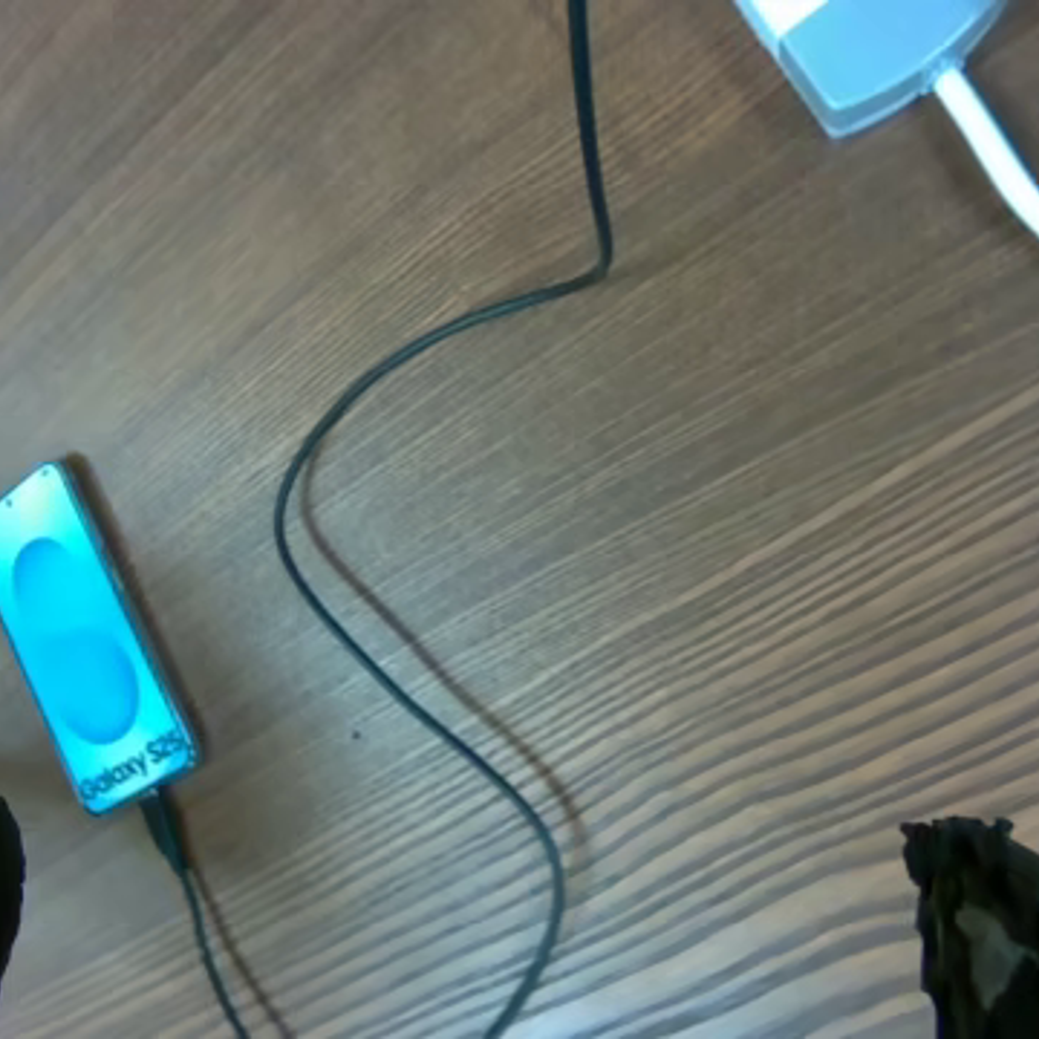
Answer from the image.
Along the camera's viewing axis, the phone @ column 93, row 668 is 397mm out.
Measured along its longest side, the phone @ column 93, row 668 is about 144mm.
